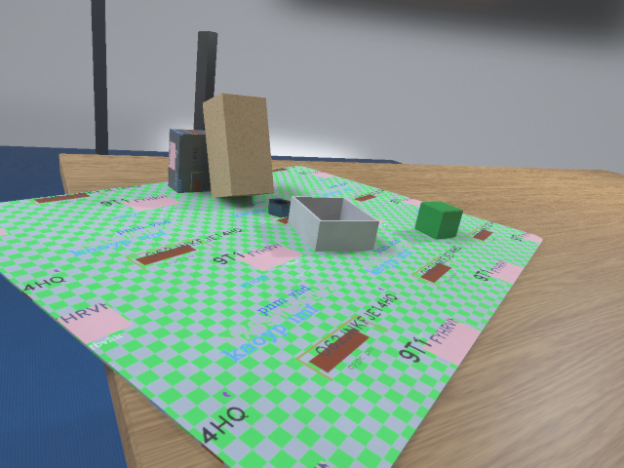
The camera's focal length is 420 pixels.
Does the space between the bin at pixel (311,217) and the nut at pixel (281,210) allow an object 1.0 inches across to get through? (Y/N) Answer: N
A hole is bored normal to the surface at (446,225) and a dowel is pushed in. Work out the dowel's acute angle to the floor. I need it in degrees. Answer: about 0°
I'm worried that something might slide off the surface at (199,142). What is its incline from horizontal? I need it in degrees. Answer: about 90°
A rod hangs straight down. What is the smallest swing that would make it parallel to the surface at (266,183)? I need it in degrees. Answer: about 21°
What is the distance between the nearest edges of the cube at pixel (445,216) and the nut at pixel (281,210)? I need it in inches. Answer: about 5.9 inches
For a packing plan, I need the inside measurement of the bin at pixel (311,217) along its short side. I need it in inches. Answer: about 2.3 inches
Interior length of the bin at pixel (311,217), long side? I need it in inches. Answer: about 2.8 inches
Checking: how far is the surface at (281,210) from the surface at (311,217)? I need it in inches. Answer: about 3.0 inches
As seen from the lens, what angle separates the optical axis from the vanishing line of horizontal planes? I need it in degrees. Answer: about 20°
